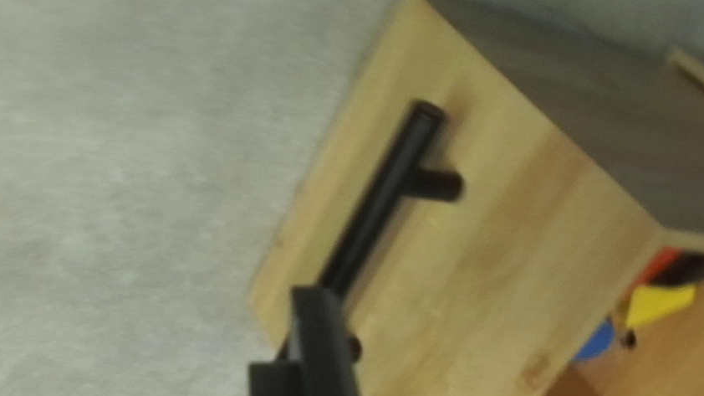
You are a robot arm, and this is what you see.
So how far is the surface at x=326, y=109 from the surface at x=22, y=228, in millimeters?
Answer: 129
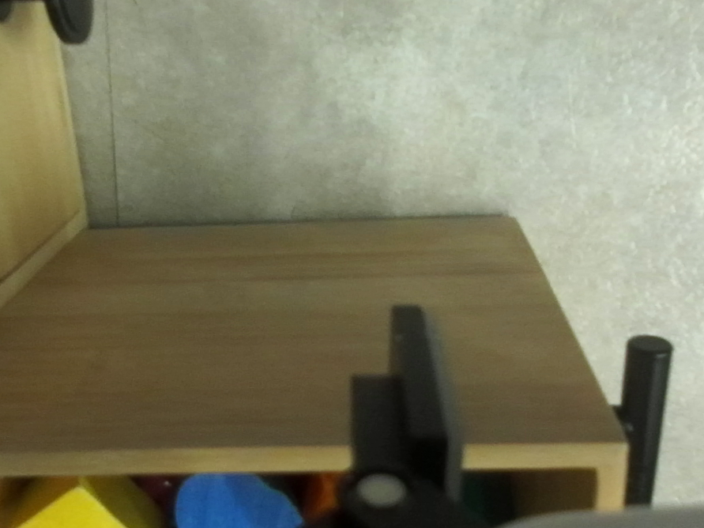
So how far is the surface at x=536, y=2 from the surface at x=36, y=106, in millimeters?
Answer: 164
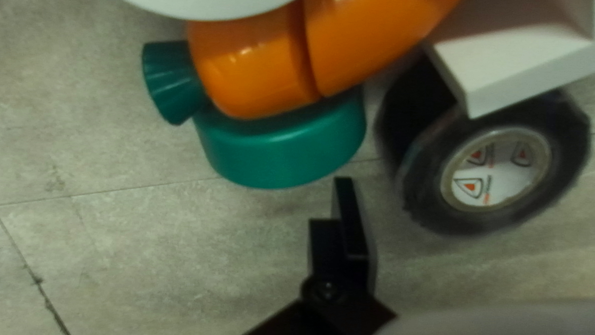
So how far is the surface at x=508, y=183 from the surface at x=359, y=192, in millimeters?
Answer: 50
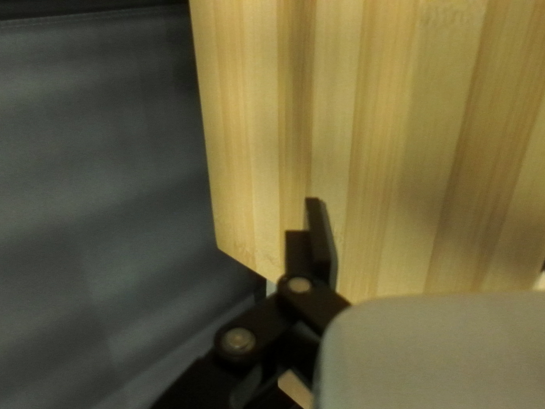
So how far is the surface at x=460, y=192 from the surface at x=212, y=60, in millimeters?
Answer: 148
